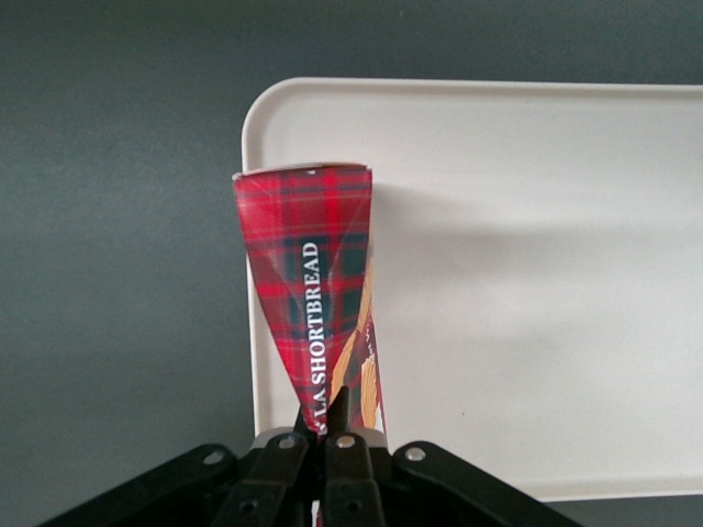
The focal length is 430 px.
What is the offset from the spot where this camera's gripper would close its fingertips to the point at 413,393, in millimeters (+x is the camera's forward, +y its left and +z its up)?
(109, -50, -27)

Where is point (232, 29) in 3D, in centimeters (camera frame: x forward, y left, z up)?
(23.1, 6.7, 13.1)

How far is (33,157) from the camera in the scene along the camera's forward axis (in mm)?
236

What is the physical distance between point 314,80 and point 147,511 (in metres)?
0.213

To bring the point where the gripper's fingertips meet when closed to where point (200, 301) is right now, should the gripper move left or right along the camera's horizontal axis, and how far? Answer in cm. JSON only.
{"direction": "left", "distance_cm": 8.1}

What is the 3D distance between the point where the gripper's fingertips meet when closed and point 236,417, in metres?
0.131

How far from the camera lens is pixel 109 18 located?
8.92 inches

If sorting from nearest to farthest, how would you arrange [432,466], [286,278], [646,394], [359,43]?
[432,466] < [286,278] < [359,43] < [646,394]

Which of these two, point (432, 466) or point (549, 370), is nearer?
point (432, 466)

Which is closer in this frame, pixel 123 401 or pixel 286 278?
pixel 286 278

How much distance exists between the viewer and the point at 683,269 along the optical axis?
271 mm

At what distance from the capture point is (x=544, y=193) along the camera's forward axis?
0.842ft

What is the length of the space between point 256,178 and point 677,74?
26.8cm

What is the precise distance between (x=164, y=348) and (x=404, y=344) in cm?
14.8

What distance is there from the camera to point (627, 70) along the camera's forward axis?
9.73 inches

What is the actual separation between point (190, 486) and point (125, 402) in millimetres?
199

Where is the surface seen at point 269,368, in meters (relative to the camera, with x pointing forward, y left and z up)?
(0.265, 0.053, -0.062)

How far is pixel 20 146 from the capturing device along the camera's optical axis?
0.235 metres

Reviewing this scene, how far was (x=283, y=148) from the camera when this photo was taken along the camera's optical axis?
24.2cm

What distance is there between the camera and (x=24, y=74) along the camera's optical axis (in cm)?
22.9

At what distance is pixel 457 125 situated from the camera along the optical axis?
0.246m

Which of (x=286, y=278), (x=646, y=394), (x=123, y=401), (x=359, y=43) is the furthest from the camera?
(x=646, y=394)

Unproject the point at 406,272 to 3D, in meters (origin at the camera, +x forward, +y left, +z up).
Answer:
(0.259, -0.032, -0.002)

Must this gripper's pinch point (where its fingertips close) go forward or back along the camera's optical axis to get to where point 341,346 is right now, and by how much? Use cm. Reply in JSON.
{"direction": "back", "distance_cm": 3.5}

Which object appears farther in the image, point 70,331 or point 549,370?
point 549,370

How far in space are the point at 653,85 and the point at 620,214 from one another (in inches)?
3.00

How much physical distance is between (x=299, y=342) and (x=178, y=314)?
0.158 metres
